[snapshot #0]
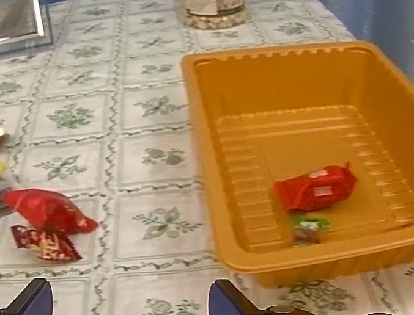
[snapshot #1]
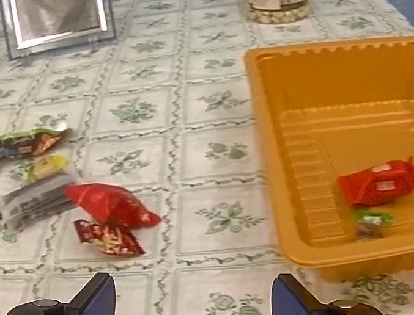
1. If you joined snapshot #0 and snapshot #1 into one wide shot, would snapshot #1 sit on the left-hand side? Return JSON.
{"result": "yes"}
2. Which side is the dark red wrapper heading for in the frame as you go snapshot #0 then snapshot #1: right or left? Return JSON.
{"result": "right"}
